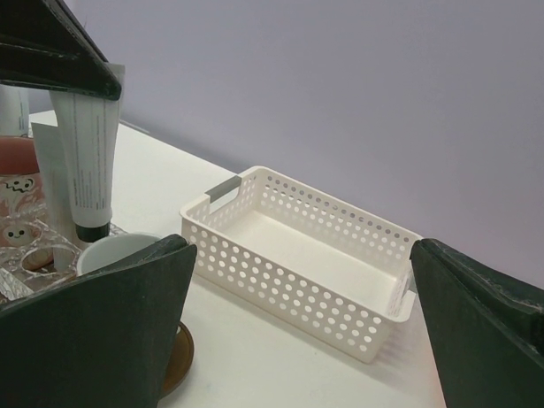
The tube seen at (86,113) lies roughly 0.219 m from the fingertips.
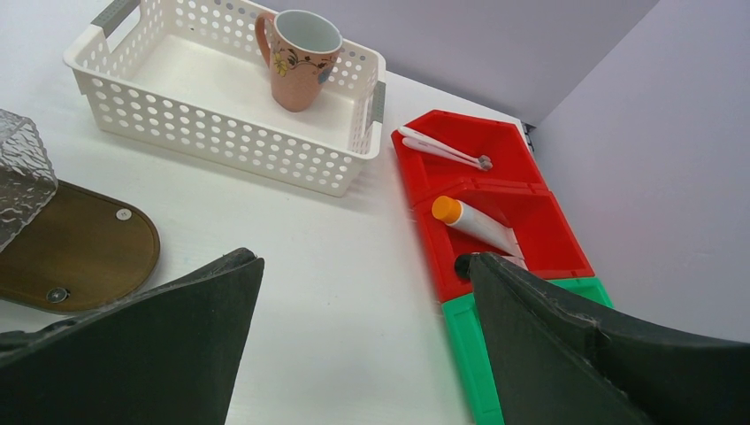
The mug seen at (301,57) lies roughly 0.344 m from the fingertips.
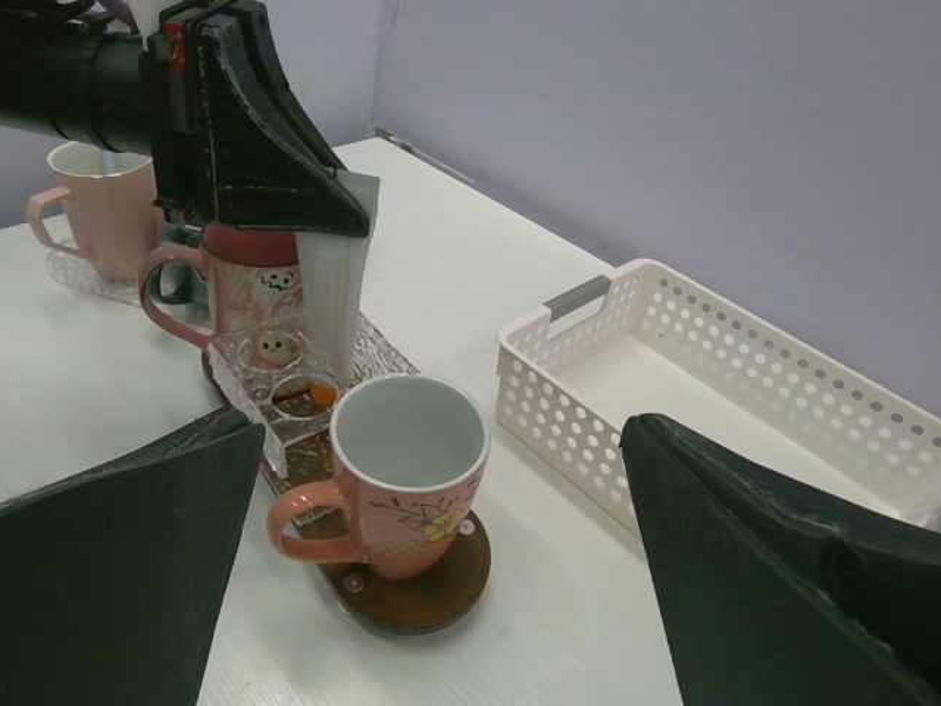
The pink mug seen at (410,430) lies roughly 0.213 m from the fingertips.
